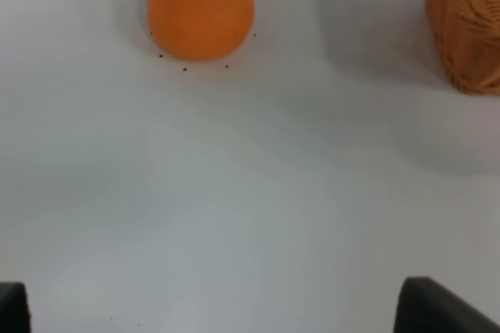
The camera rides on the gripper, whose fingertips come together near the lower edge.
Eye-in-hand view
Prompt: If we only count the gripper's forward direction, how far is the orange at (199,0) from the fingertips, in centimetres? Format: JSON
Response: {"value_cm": 36.7}

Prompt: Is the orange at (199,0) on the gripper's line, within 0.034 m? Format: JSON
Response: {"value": true}

